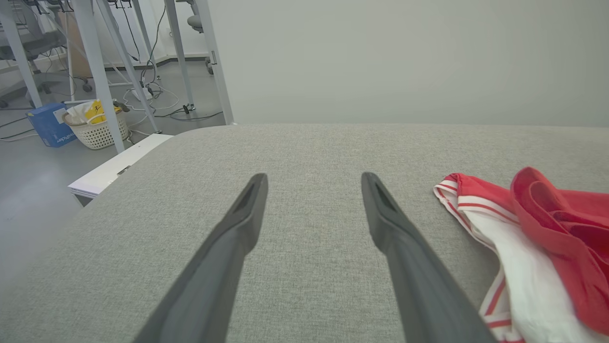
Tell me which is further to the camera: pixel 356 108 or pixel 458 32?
pixel 356 108

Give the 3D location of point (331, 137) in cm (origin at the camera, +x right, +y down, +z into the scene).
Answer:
(4.6, -5.8, 39.6)

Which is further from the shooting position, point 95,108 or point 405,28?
point 95,108

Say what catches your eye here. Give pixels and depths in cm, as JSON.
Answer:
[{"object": "garment", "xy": [527, 250], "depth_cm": 17.8}]

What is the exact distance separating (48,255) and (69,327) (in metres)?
0.114

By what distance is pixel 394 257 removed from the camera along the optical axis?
0.073m

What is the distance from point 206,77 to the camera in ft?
7.307

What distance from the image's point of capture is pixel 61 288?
0.210m

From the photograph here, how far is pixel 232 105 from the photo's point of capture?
2.394 ft

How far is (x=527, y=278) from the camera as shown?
0.520 ft

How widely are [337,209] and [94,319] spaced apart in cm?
23.5

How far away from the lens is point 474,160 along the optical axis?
1.037ft

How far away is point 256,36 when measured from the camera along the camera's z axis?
1.936 ft

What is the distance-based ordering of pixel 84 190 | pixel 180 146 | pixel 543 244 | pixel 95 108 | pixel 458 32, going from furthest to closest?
1. pixel 95 108
2. pixel 84 190
3. pixel 458 32
4. pixel 180 146
5. pixel 543 244

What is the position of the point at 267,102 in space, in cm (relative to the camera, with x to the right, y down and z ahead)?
(-11.2, -20.8, 69.9)

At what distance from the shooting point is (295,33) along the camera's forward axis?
0.569 m

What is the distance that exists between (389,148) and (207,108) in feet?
5.042

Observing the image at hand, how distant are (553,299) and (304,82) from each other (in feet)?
2.023
